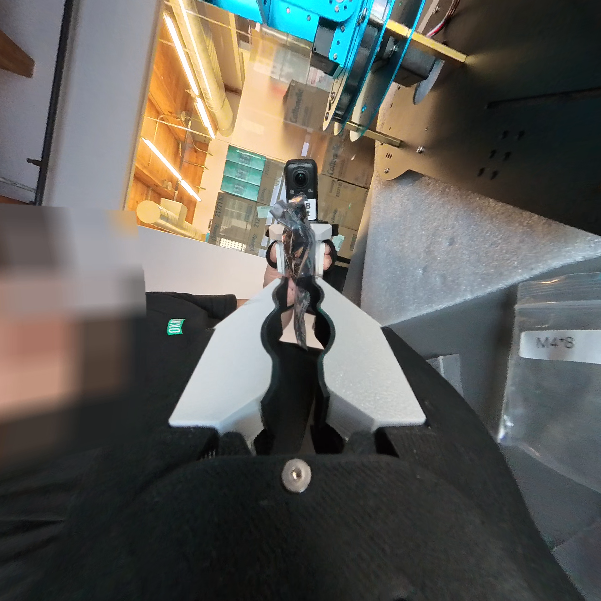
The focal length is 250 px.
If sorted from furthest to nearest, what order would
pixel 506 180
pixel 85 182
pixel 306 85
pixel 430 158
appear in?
pixel 306 85 → pixel 85 182 → pixel 430 158 → pixel 506 180

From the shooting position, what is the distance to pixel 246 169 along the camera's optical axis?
2.244 meters

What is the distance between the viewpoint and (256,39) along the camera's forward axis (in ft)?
7.059

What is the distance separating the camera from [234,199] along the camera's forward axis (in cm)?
226.9

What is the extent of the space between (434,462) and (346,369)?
0.100ft

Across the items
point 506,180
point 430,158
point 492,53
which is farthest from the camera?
point 430,158

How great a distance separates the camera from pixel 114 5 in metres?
1.886

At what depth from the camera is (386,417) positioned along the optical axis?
0.065m

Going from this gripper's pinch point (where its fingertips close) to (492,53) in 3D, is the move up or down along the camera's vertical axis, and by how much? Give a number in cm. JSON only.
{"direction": "up", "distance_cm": 12.3}

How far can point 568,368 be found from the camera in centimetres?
8.2

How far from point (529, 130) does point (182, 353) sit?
40.9 centimetres

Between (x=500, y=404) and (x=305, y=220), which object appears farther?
(x=305, y=220)

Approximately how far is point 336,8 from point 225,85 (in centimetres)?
636.7

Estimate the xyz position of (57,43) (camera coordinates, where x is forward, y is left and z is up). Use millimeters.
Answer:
(1843, 1777, 1880)

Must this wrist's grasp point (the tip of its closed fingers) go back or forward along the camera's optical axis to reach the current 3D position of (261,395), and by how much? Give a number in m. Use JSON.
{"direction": "back", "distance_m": 0.083}

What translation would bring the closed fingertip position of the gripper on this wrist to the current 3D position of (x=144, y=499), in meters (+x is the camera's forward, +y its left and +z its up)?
(-0.106, 0.027, -0.050)

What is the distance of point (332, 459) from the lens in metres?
0.052

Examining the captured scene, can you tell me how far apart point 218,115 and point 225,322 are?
597.2cm

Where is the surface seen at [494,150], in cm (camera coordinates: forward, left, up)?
(12.3, -9.5, 7.3)

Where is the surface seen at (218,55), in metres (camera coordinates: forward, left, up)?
(4.142, 1.340, 4.029)

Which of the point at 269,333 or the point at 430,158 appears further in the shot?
the point at 430,158

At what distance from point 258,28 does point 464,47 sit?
9.631 ft

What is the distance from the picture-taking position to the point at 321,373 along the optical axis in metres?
0.076

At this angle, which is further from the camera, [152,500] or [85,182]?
[85,182]

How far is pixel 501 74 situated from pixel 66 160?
9.140 ft

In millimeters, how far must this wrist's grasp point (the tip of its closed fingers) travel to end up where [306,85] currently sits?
2815

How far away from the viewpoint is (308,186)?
0.350 m
